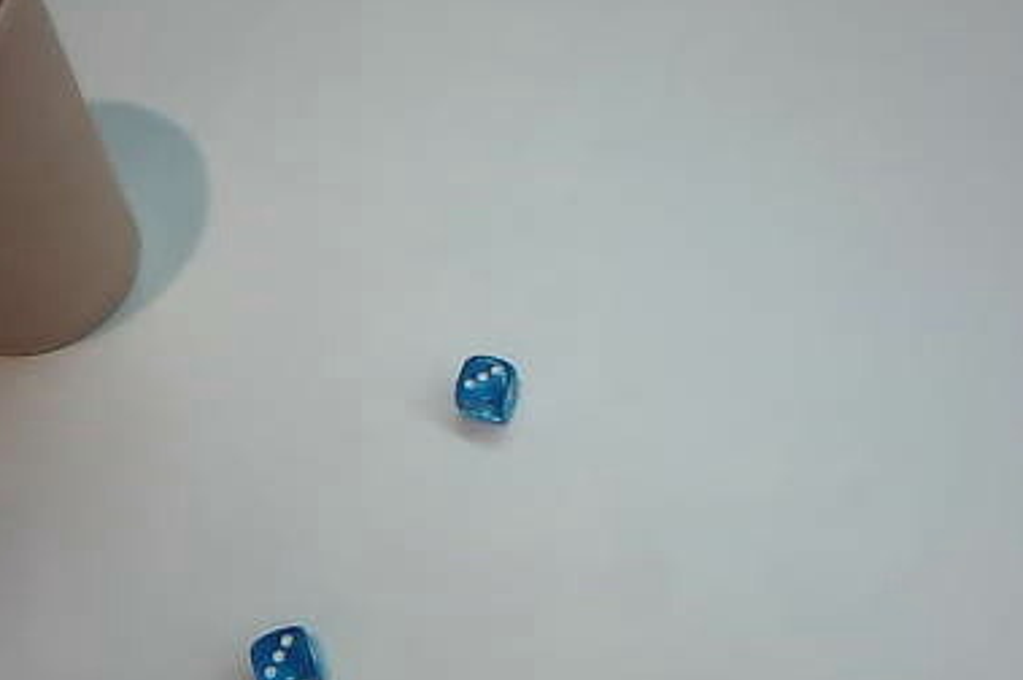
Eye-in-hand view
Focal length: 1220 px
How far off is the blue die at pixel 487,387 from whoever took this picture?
The depth is 27.3 cm.
